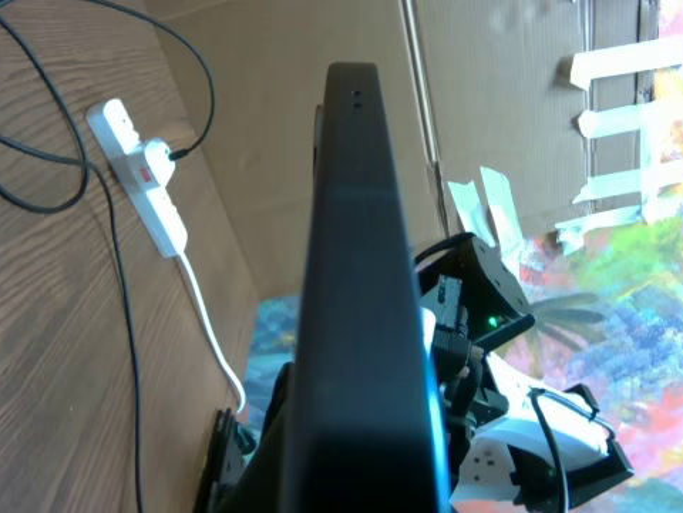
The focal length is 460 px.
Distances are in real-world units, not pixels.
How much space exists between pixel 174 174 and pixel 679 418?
143.0cm

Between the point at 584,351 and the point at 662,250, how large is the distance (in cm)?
29.8

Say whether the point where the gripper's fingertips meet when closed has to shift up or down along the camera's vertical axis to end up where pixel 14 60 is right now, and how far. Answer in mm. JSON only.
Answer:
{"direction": "up", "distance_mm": 213}

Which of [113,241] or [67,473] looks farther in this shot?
[113,241]

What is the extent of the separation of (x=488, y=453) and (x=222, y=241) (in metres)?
0.587

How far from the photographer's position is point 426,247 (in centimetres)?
101.3

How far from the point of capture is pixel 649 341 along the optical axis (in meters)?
1.170

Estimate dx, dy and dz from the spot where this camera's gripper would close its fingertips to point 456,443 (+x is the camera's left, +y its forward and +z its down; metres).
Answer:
(-0.064, 0.142, 0.061)

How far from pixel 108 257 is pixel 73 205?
0.067 meters

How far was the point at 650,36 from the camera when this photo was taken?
2.798 feet

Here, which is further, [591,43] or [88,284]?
[591,43]

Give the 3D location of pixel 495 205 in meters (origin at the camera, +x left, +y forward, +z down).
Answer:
(-0.321, 0.982, -0.105)

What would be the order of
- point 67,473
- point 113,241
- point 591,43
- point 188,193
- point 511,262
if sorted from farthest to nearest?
point 511,262, point 591,43, point 188,193, point 113,241, point 67,473

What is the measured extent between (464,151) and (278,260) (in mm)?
445

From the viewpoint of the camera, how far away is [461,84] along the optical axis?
869 millimetres

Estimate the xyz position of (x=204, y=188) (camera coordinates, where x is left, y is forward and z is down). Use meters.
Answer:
(0.256, 0.847, -0.125)

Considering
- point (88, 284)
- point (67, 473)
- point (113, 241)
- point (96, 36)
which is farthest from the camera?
point (96, 36)

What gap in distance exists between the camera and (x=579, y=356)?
1180 millimetres

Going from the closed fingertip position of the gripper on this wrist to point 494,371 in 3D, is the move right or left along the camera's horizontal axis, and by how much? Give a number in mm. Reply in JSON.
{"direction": "right", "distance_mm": 128}

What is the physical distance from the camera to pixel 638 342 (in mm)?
1171

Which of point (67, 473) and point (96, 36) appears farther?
point (96, 36)

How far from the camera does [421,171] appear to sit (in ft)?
3.084

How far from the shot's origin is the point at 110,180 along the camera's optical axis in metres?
0.520

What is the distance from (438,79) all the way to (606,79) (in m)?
0.315

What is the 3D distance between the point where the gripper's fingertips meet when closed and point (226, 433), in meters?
0.587

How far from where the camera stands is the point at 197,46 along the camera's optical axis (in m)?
0.816

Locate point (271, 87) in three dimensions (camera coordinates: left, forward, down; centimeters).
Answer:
(13.2, 85.4, -31.4)
